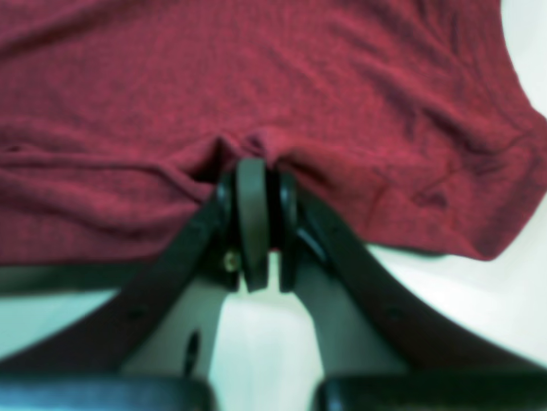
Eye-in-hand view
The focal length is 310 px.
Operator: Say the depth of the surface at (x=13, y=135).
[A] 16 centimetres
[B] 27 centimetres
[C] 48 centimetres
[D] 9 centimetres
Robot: [A]
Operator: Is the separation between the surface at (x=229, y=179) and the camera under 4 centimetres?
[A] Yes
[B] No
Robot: [B]
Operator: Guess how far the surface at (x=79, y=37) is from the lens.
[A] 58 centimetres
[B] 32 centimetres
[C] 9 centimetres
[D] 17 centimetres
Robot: [D]
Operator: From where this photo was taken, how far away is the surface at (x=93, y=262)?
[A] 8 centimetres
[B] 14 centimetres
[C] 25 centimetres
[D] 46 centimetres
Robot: [B]
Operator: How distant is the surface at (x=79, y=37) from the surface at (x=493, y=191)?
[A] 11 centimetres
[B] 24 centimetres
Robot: [B]
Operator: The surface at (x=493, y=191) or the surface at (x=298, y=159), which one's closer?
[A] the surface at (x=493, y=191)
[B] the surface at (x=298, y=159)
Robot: [B]
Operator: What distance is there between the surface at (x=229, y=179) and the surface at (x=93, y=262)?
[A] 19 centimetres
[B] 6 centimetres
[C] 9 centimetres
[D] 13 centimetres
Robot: [C]
